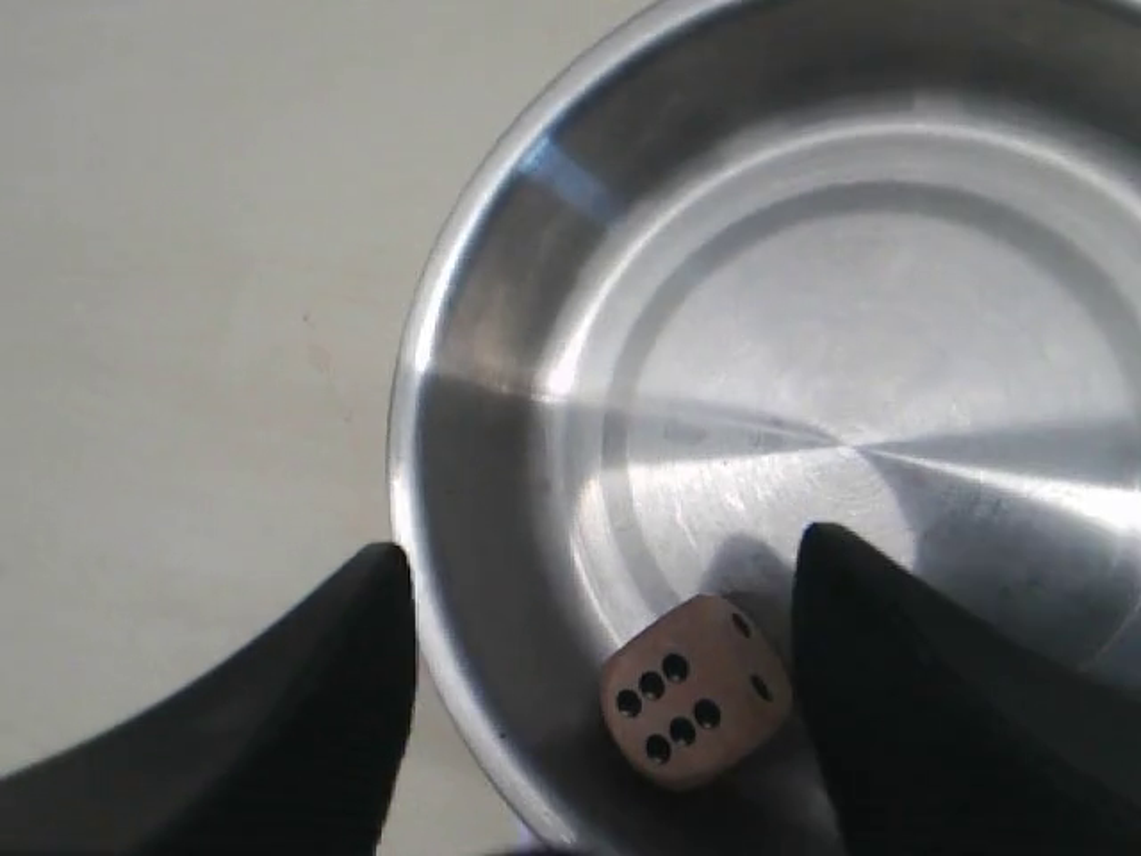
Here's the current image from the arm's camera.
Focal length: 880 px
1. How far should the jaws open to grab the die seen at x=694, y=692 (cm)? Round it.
~4cm
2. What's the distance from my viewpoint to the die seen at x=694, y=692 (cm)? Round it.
~17cm
